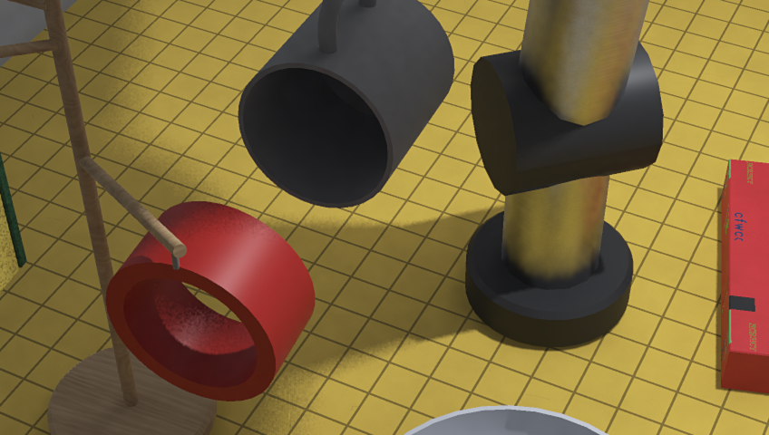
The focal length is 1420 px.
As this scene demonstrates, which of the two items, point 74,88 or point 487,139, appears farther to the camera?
point 487,139

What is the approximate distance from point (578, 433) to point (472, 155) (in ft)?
1.099

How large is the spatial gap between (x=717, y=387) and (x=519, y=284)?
5.81 inches

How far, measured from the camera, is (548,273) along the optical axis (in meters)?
0.947

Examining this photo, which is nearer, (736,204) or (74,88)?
(74,88)

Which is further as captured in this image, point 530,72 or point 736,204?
point 736,204

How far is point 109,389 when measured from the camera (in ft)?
3.034

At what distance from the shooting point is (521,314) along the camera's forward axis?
947mm

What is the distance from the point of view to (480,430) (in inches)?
33.35

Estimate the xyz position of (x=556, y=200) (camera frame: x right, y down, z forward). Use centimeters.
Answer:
(10.9, -1.1, 90.3)

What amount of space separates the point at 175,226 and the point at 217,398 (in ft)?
0.323

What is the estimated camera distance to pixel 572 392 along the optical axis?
0.937 m

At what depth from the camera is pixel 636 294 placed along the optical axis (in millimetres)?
1003

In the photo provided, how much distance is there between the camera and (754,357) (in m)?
0.914

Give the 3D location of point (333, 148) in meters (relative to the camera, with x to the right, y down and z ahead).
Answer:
(-0.030, -0.040, 0.820)

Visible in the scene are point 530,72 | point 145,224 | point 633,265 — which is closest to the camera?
point 145,224

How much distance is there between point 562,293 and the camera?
3.136 ft

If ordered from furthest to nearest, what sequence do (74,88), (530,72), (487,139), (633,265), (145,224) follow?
(633,265), (487,139), (530,72), (74,88), (145,224)

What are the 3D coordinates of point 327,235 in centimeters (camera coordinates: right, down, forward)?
(-4.2, 1.3, 105.0)

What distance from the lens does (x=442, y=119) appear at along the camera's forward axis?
1.149 m

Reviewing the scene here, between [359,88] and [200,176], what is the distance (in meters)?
0.397

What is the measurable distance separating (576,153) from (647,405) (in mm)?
184

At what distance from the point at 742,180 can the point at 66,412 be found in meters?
0.505
